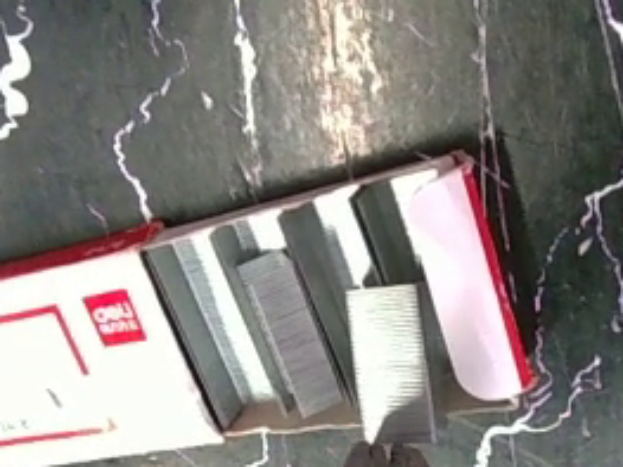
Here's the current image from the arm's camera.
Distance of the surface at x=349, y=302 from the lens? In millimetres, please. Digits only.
148
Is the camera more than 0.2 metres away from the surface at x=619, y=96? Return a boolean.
False
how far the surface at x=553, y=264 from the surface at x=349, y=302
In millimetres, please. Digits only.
33
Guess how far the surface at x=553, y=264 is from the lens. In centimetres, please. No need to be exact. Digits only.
14
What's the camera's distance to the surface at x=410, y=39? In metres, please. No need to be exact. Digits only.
0.14
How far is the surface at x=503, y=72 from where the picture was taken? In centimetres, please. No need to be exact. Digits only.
14
